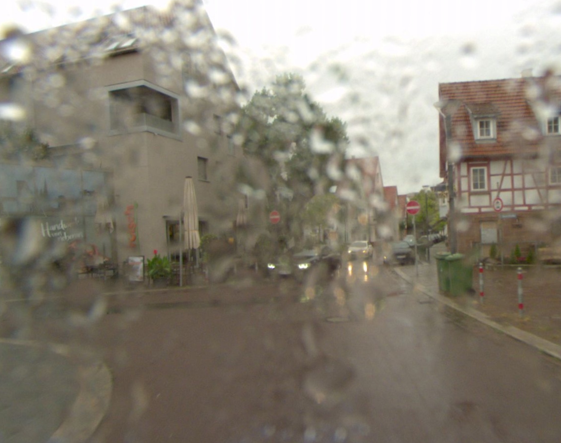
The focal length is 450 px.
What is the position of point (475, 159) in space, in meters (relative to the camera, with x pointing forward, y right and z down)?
(22.52, 10.18, -3.20)

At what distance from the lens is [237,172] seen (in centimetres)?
3100

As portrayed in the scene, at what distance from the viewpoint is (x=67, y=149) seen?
25194mm

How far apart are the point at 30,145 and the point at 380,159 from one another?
59.9 m

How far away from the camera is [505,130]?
75.5 feet

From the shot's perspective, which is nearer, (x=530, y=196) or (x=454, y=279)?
(x=454, y=279)

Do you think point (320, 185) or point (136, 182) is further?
point (320, 185)

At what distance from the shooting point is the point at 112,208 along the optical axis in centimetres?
2373

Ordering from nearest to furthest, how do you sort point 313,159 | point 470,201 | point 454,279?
point 454,279, point 470,201, point 313,159

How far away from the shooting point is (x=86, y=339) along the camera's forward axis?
27.6 ft

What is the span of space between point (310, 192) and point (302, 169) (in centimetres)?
357

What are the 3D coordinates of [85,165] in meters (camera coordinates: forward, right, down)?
(24.95, -10.03, -2.86)

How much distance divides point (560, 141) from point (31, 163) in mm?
25562

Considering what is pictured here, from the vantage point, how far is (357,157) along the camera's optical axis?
247 feet

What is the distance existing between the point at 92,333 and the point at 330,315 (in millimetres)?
4786

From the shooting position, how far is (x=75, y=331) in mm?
9230

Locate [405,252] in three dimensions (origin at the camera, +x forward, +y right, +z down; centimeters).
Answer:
(2596, 754, 186)

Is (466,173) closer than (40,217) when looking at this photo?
No

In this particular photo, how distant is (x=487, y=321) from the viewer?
788 cm

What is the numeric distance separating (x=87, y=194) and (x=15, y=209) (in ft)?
10.5

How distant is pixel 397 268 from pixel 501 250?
5337 millimetres

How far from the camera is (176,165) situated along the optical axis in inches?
982

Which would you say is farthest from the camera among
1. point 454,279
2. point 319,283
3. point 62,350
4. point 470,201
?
point 470,201
